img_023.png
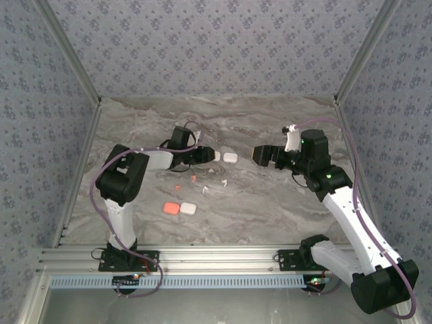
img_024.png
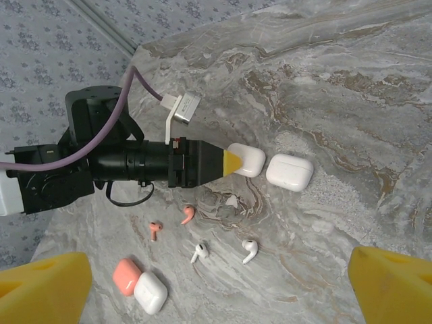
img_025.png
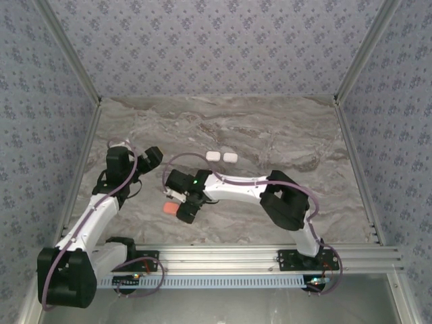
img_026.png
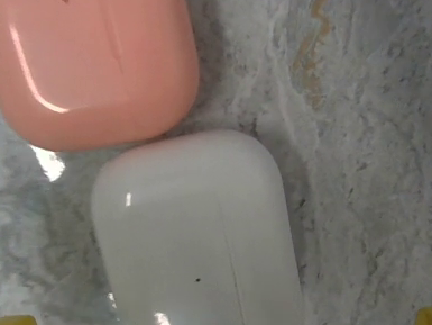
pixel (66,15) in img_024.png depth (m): 0.73
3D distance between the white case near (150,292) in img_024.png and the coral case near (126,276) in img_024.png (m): 0.07
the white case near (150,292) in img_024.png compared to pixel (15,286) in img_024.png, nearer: pixel (15,286) in img_024.png
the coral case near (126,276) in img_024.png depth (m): 0.43
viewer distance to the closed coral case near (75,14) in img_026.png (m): 0.09
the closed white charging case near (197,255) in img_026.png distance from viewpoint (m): 0.10
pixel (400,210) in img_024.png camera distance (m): 0.27
